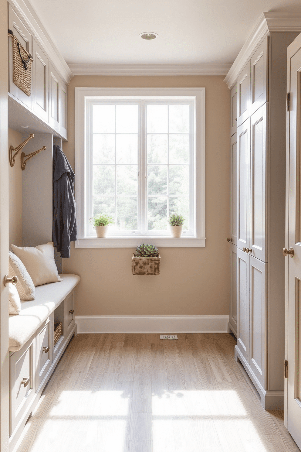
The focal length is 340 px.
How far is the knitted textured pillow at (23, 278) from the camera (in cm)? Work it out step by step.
Endpoints: (8, 251), (33, 300)
Physical span ≈ 37.2 cm
Span in pixels = √((33 − 8)² + (300 − 251)²) = 55 px
Distance from the camera = focal length × physical span ÷ span in pixels = 340 × 37.2 ÷ 55 = 230.0 cm
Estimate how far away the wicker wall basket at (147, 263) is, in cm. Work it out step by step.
Endpoints: (132, 264), (160, 264)
Physical span ≈ 26.5 cm
Span in pixels = 160 − 132 = 28 px
Distance from the camera = focal length × physical span ÷ span in pixels = 340 × 26.5 ÷ 28 = 321.8 cm
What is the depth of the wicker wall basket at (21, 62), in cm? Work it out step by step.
Endpoints: (8, 29), (28, 96)
Physical span ≈ 41.3 cm
Span in pixels = √((28 − 8)² + (96 − 29)²) = 70 px
Distance from the camera = focal length × physical span ÷ span in pixels = 340 × 41.3 ÷ 70 = 200.6 cm
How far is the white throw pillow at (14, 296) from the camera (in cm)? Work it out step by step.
Endpoints: (11, 282), (11, 314)
Physical span ≈ 19.1 cm
Span in pixels = 314 − 282 = 32 px
Distance from the camera = focal length × physical span ÷ span in pixels = 340 × 19.1 ÷ 32 = 202.9 cm
